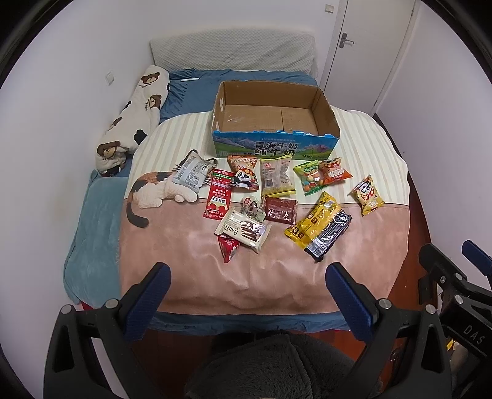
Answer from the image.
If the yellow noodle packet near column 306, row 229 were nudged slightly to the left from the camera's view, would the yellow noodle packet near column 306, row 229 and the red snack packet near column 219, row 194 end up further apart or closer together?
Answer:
closer together
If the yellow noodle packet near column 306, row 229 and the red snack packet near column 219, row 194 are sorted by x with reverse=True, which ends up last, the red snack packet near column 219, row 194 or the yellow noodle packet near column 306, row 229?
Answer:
the red snack packet
